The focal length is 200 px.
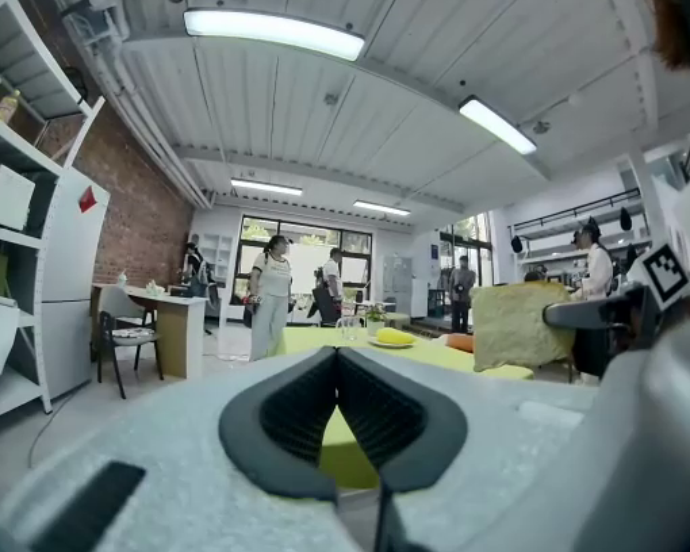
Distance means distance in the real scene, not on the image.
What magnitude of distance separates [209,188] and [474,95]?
499.0cm

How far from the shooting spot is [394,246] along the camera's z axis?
17.440 ft

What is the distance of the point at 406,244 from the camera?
17.656 feet

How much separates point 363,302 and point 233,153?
3.312 meters

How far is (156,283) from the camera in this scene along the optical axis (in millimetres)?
2812

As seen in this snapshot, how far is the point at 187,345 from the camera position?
1641mm

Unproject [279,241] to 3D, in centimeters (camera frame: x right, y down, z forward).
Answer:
(-74.2, -38.1, 220.9)

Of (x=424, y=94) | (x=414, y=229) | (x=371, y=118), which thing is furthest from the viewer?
(x=414, y=229)

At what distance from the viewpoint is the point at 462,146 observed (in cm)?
223.3

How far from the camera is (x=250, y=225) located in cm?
454.5

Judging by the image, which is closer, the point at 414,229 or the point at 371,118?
the point at 371,118

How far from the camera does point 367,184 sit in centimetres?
333.9

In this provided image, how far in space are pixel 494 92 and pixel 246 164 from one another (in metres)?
3.362

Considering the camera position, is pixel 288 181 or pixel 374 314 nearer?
pixel 374 314

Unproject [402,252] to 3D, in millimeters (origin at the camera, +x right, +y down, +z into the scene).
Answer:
(1544, -615, 5353)

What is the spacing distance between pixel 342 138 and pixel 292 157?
912mm

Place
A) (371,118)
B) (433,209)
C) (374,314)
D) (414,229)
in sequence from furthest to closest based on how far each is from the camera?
(414,229)
(433,209)
(371,118)
(374,314)

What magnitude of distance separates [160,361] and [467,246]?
20.137 ft

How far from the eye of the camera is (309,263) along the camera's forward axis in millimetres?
5016

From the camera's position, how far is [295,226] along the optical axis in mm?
4878

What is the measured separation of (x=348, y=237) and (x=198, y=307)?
4013mm

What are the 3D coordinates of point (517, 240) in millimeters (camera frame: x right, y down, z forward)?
(2667, -468, 2606)

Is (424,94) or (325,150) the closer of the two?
(424,94)
